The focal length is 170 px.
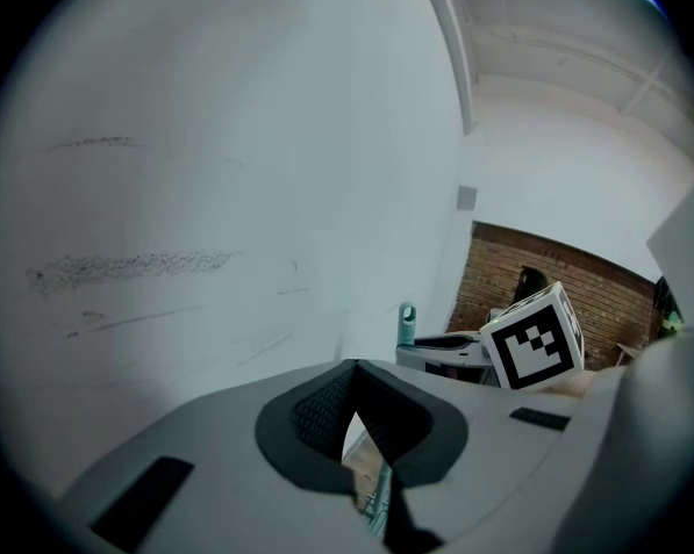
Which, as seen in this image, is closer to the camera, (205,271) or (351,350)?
(205,271)

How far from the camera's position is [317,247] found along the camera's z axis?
198 mm

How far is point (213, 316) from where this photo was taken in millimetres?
123

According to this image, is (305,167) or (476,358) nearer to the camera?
(476,358)

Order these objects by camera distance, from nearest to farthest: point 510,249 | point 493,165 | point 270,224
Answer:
point 270,224, point 493,165, point 510,249

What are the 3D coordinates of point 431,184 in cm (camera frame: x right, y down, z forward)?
(28.7, -31.7, 51.9)

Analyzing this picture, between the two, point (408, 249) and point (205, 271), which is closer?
point (205, 271)

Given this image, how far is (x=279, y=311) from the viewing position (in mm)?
179

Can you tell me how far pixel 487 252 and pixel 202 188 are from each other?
74.03 inches

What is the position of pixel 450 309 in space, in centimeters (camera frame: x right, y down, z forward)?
(98.2, 31.3, 150.7)

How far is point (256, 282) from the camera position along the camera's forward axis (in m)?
0.15

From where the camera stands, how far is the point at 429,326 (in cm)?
157.1

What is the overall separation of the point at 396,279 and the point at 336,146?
1.149 ft

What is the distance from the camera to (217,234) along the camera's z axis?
0.11 metres

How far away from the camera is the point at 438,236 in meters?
0.85

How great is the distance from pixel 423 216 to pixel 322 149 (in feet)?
1.49

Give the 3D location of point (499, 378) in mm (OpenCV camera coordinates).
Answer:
(119, 81, 100)

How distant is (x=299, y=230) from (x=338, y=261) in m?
0.08

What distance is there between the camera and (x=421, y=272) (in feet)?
2.29

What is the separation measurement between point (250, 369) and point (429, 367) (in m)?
0.19

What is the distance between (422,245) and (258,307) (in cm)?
58.0

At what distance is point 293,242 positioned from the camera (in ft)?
0.56

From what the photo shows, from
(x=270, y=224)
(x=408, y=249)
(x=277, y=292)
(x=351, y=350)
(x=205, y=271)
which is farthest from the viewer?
(x=408, y=249)
